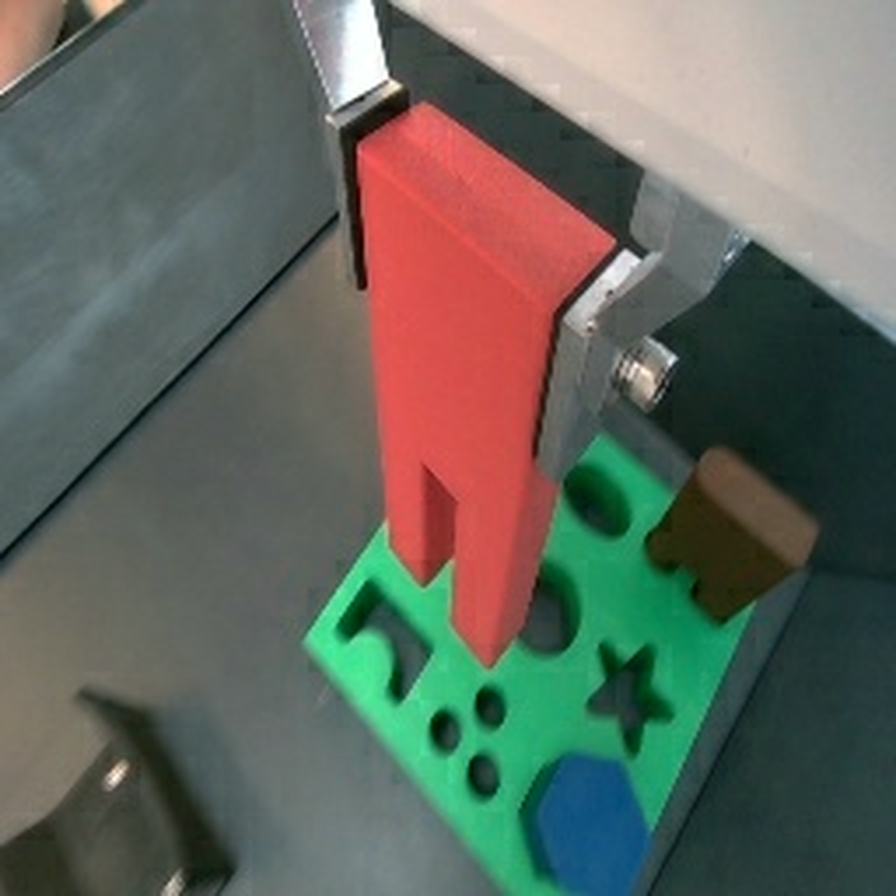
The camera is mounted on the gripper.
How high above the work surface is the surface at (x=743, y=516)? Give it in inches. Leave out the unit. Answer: 5.9
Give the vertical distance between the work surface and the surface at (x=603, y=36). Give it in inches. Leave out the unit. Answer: 15.0
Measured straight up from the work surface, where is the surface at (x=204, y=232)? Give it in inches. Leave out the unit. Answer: 1.8
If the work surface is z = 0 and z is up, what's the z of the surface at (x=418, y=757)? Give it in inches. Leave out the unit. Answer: 1.9
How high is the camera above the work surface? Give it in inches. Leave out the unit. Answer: 16.9
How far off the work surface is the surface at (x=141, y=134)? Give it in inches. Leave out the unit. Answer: 3.9
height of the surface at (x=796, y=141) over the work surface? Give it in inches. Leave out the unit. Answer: 15.1
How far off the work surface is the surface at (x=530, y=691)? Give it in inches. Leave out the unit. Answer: 1.9
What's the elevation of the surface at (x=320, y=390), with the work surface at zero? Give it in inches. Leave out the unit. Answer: 0.0
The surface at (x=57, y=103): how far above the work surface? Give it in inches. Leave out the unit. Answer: 5.2
